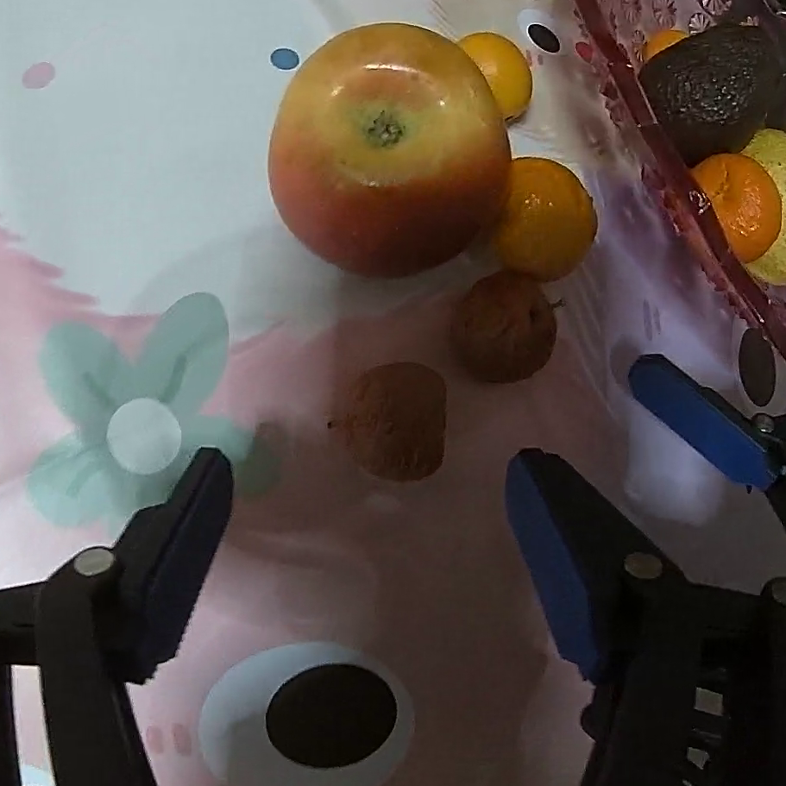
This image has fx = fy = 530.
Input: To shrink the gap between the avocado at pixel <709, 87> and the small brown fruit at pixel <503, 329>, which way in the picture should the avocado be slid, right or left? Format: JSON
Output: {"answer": "left"}
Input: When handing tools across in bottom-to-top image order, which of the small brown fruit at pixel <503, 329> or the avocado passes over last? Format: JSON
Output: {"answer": "the avocado"}
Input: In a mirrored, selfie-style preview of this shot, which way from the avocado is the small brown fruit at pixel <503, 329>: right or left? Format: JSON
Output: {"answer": "right"}
